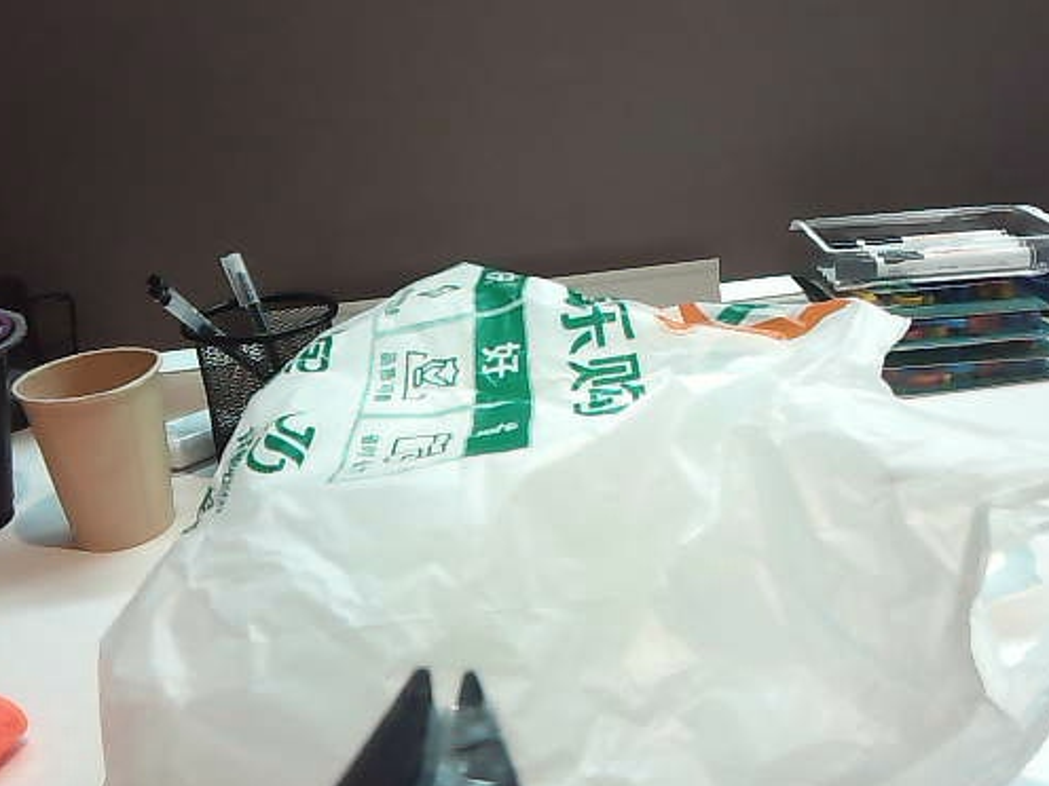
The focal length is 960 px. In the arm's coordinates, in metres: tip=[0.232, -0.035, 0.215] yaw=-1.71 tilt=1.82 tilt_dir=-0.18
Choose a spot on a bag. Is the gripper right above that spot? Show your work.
Bag: pixel (698, 552)
Going straight down, the gripper lands: below the image
Offset right in the image: about 0.047 m
Offset up in the image: about 0.175 m
Image right, in the arm's axes = (cos(yaw), sin(yaw)) = (cos(-1.71), sin(-1.71)) = (-0.139, -0.990)
Image up, in the arm's axes = (-sin(yaw), cos(yaw)) = (0.990, -0.139)
Move = offset right * image right + offset up * image up = 0.047 * (-0.139, -0.990) + 0.175 * (0.990, -0.139) = (0.167, -0.071) m
Target = tip + move = (0.232, -0.035) + (0.167, -0.071) = (0.399, -0.106) m
Length of the move = sqrt(0.167^2 + (-0.071)^2) = 0.181 m
Lined up (within 0.02 m)? 0.181 >= 0.02, so no
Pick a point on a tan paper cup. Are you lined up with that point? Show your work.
Tan paper cup: pixel (91, 404)
Going straight down, the gripper lands: below the image
Offset right in the image: about -0.224 m
Offset up in the image: about 0.374 m
Image right, in the arm's axes = (cos(yaw), sin(yaw)) = (cos(-1.71), sin(-1.71)) = (-0.139, -0.990)
Image up, in the arm's axes = (-sin(yaw), cos(yaw)) = (0.990, -0.139)
Move = offset right * image right + offset up * image up = -0.224 * (-0.139, -0.990) + 0.374 * (0.990, -0.139) = (0.401, 0.170) m
Target = tip + move = (0.232, -0.035) + (0.401, 0.170) = (0.633, 0.135) m
Length of the move = sqrt(0.401^2 + 0.170^2) = 0.436 m
Lined up (within 0.02 m)? 0.436 >= 0.02, so no
